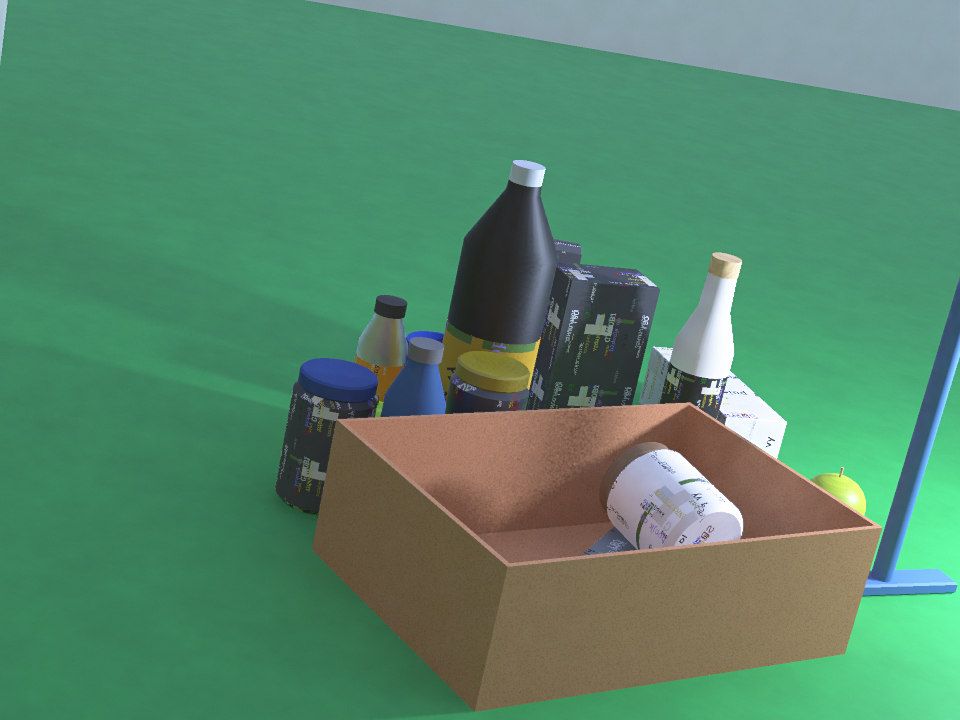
By my estimate, the box at [592, 337] is 6ft from the camera.
The straight-line distance between the jar at [665, 500] and pixel [326, 382] is 1ft.
The real-world distance between pixel [587, 531] and pixel [600, 685] is approximately 1ft.
The camera is separated from pixel [886, 415] by 7ft.
Measured point to point, pixel [921, 26] and pixel [658, 510] are 10ft apart.
